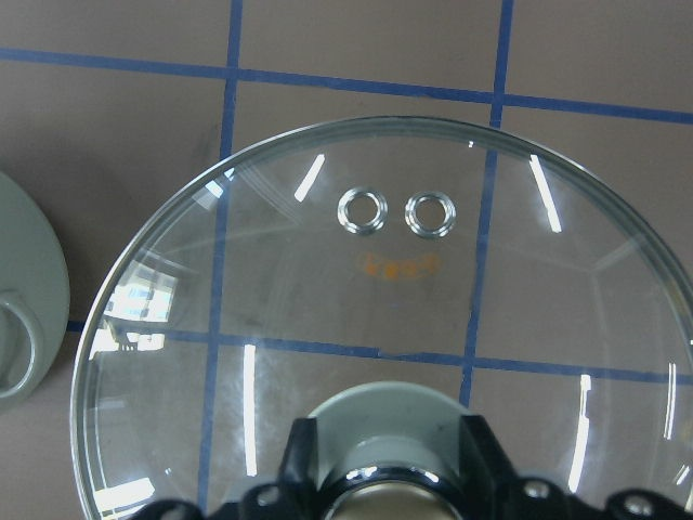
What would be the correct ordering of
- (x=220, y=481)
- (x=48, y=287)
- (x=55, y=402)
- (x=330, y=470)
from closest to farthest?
1. (x=330, y=470)
2. (x=48, y=287)
3. (x=220, y=481)
4. (x=55, y=402)

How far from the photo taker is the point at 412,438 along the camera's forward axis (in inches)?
5.76

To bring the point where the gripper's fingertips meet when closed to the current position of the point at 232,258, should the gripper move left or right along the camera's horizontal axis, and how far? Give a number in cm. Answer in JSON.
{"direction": "left", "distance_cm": 10.3}

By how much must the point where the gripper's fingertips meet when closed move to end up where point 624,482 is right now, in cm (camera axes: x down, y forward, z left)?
(10.0, 19.3, -18.1)

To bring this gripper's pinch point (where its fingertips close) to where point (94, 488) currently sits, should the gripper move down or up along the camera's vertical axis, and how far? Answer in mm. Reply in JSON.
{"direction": "down", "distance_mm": 33}

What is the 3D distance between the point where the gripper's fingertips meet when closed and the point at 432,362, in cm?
29.8

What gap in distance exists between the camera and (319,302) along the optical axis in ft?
1.523

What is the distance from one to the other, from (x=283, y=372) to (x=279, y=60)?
283 mm

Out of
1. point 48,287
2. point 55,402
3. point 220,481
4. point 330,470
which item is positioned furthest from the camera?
point 55,402

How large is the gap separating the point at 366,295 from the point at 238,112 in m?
0.199

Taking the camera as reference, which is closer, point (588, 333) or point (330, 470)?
point (330, 470)

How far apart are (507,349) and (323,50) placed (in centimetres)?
31.1

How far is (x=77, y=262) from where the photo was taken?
453 mm

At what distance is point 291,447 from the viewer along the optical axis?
0.134 meters

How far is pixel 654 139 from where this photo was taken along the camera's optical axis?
0.443m

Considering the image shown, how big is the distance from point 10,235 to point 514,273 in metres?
0.405

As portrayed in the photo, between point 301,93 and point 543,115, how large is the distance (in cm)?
21.4

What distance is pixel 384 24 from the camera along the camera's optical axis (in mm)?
435

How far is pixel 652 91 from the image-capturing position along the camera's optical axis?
43.9 cm

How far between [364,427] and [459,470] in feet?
0.106

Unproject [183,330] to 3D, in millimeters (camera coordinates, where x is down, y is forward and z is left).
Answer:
(67, 451, 153)

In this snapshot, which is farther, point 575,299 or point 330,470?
point 575,299

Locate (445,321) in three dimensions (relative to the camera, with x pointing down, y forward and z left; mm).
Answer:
(58, 447, -83)

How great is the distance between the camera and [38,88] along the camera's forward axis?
1.442ft

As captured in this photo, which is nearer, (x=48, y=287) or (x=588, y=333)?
(x=48, y=287)

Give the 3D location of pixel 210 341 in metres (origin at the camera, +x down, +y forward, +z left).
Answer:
(0.077, 0.455, 0.130)

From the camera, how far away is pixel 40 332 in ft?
1.251
